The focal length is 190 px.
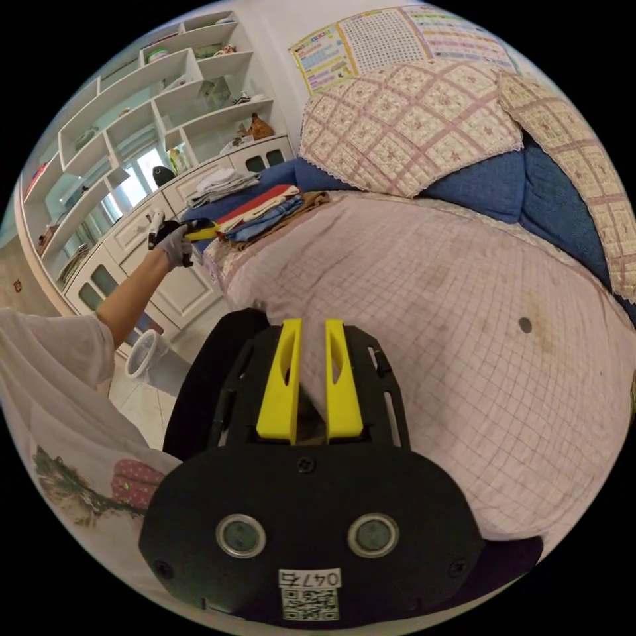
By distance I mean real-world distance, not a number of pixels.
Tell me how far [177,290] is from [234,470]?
1.241 metres

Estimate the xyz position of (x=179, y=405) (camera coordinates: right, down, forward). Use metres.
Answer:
(-0.219, 0.131, 0.221)

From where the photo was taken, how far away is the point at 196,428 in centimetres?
20.8

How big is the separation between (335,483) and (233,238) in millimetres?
576

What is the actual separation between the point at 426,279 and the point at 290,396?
241 mm

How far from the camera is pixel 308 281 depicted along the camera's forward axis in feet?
0.957

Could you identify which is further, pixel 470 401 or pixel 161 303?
pixel 161 303

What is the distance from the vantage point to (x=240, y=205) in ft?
2.132

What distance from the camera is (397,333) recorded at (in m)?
0.192

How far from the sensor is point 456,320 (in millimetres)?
179

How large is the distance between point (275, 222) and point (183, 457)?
59.8 centimetres

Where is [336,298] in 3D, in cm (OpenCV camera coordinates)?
(2.2, -3.1, 25.1)

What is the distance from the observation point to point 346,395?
0.071 m

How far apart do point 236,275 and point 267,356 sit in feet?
1.267

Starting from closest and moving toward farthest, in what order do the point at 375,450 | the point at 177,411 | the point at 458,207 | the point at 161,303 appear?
1. the point at 375,450
2. the point at 177,411
3. the point at 458,207
4. the point at 161,303

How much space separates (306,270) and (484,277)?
11.23 inches

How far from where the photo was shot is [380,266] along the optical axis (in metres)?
0.269

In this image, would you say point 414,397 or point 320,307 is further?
point 320,307

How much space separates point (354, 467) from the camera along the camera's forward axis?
44 millimetres

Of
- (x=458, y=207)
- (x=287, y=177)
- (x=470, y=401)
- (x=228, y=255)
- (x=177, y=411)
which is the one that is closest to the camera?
(x=470, y=401)

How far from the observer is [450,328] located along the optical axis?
17.6 cm

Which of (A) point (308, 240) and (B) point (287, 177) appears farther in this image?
(B) point (287, 177)

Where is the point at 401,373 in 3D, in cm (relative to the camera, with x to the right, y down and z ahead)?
(7.8, 5.1, 16.4)
